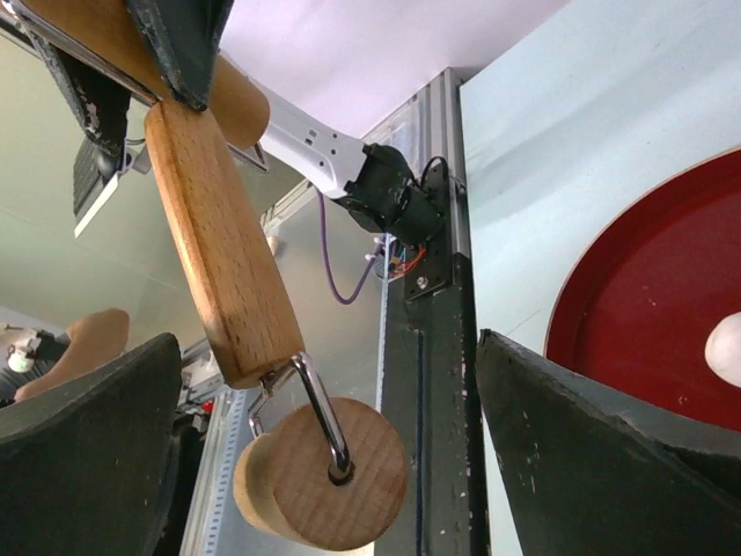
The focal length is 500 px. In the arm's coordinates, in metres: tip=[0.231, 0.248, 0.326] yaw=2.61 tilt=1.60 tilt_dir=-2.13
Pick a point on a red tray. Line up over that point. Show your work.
Red tray: at (706, 254)
Spot straight below the gripper: (328, 337)
Gap right in the image: about 0.084 m
Gap up in the image: about 0.175 m
Image right, in the arm's axes = (cos(yaw), sin(yaw)) = (cos(2.61), sin(2.61)) = (-0.862, 0.507)
Image up, in the arm's axes = (-sin(yaw), cos(yaw)) = (-0.507, -0.862)
Move = gap right * image right + gap up * image up = 0.084 * (-0.862, 0.507) + 0.175 * (-0.507, -0.862) = (-0.161, -0.108) m
Target = tip + move = (0.231, 0.248) + (-0.161, -0.108) = (0.070, 0.140) m
Distance to move = sqrt((-0.161)^2 + (-0.108)^2) = 0.194 m
Lined up before the move (within 0.02 m)? 0.194 >= 0.02, so no
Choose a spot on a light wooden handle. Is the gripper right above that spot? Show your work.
Light wooden handle: at (222, 248)
Spot straight below the gripper: (328, 337)
Gap right in the image: about 0.002 m
Gap up in the image: about 0.008 m
Image right, in the arm's axes = (cos(yaw), sin(yaw)) = (cos(2.61), sin(2.61)) = (-0.862, 0.507)
Image up, in the arm's axes = (-sin(yaw), cos(yaw)) = (-0.507, -0.862)
Move = gap right * image right + gap up * image up = 0.002 * (-0.862, 0.507) + 0.008 * (-0.507, -0.862) = (-0.006, -0.006) m
Target = tip + move = (0.231, 0.248) + (-0.006, -0.006) = (0.225, 0.242) m
Distance to move = sqrt((-0.006)^2 + (-0.006)^2) = 0.008 m
Lined up (within 0.02 m)? 0.008 < 0.02, so yes
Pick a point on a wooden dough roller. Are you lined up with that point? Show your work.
Wooden dough roller: at (331, 516)
Spot straight below the gripper: (328, 337)
Gap right in the image: about 0.017 m
Gap up in the image: about -0.057 m
Image right, in the arm's axes = (cos(yaw), sin(yaw)) = (cos(2.61), sin(2.61)) = (-0.862, 0.507)
Image up, in the arm's axes = (-sin(yaw), cos(yaw)) = (-0.507, -0.862)
Move = gap right * image right + gap up * image up = 0.017 * (-0.862, 0.507) + (-0.057) * (-0.507, -0.862) = (0.014, 0.058) m
Target = tip + move = (0.231, 0.248) + (0.014, 0.058) = (0.245, 0.306) m
Distance to move = sqrt(0.014^2 + 0.058^2) = 0.060 m
Lined up (within 0.02 m)? 0.060 >= 0.02, so no
